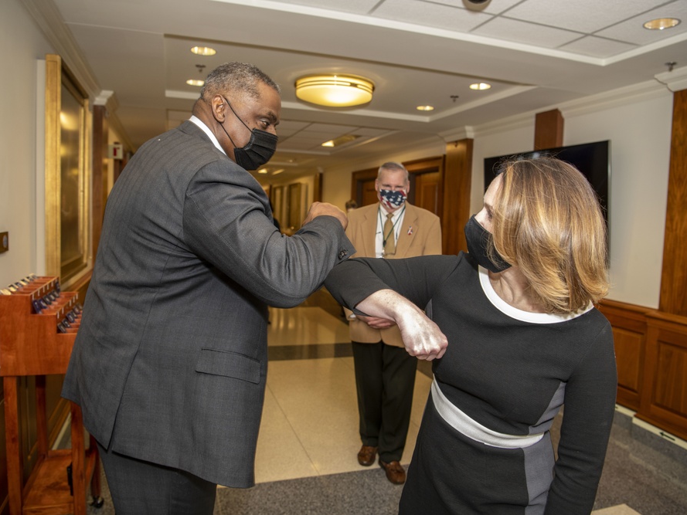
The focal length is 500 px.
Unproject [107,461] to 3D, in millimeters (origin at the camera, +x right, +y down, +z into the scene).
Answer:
(-588, 507, 1258)

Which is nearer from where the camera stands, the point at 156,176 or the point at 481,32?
the point at 156,176

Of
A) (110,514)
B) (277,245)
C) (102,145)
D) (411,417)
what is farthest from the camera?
(102,145)

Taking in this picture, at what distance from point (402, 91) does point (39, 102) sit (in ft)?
10.3

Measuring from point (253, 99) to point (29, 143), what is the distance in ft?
6.90

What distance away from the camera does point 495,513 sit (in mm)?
1221

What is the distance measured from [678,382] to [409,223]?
2362 millimetres

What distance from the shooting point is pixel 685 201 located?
3.58 meters

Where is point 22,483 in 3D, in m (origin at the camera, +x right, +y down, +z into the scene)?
(-1.59, 1.12, 2.51)

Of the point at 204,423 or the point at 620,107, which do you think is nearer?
the point at 204,423

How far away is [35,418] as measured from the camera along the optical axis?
290 centimetres

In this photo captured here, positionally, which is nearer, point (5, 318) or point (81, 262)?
point (5, 318)

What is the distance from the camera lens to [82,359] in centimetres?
130

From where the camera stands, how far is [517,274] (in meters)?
1.23

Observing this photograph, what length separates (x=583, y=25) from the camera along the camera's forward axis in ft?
9.85

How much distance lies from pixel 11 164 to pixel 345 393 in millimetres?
2963

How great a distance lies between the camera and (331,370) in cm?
494

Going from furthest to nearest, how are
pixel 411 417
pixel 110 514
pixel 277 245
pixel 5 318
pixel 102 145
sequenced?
pixel 102 145
pixel 411 417
pixel 110 514
pixel 5 318
pixel 277 245

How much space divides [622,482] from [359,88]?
3626mm

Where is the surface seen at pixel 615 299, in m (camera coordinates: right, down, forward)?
(2.36, 0.36, 4.35)

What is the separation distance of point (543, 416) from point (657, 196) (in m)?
3.52

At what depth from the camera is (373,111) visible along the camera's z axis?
587 cm

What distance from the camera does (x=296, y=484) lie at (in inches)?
113
